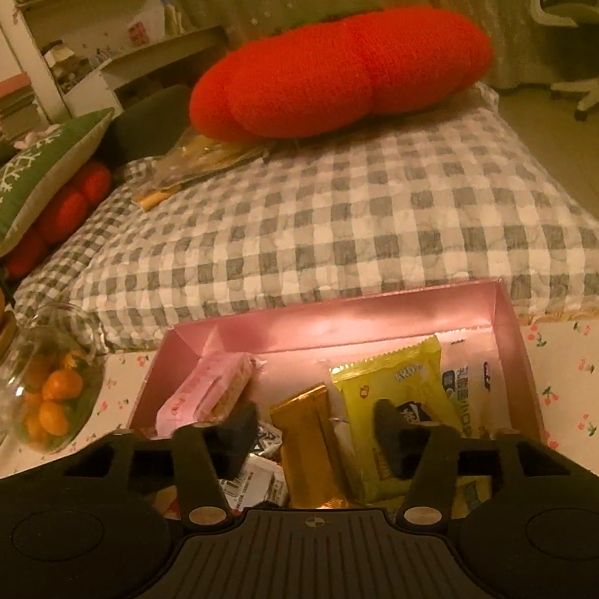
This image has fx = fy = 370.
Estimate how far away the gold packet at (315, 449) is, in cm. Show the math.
Real size ≈ 3.5 cm
Edge pixels: (281, 459), (339, 444)
Size in pixels = √((339 − 281)² + (459 − 444)²) = 60 px
Depth = focal length × real size ÷ size in pixels = 370 × 3.5 ÷ 60 = 21.6 cm
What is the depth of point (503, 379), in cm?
20.8
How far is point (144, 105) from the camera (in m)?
0.619
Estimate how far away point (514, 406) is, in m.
0.184
